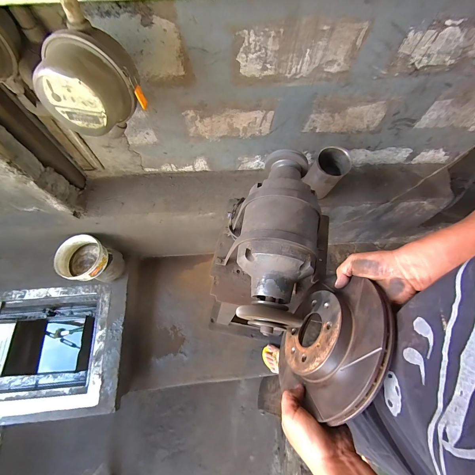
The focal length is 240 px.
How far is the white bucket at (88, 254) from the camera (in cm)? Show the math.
Opposite edges: (53, 258), (109, 258)
Real size: about 25.3 cm
Size in the image = 109 - 53 = 56 px
Distance from the camera = focal length * real size / size in the image = 240 * 25.3 / 56 = 108.4 cm
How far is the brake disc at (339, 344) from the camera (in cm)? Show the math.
Opposite edges: (335, 289), (335, 426)
Real size: about 23.4 cm
Size in the image = 426 - 289 = 137 px
Distance from the camera = focal length * real size / size in the image = 240 * 23.4 / 137 = 41.0 cm
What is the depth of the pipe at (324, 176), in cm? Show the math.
Opposite edges: (345, 150), (310, 187)
Real size: about 19.8 cm
Size in the image = sqrt((345 - 310)^2 + (187 - 150)^2) = 51 px
Distance from the camera = focal length * real size / size in the image = 240 * 19.8 / 51 = 93.2 cm
